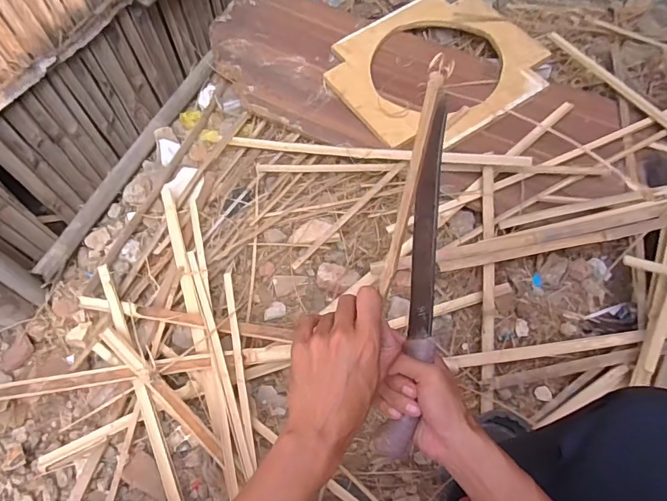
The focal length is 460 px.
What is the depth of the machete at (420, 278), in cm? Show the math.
Edges: (445, 101), (397, 459)
True size ~ 39.4 cm
Apparent size = sqrt((445 - 397)**2 + (459 - 101)**2) = 361 px
Distance = focal length * true size / apparent size = 460 * 39.4 / 361 = 50.2 cm
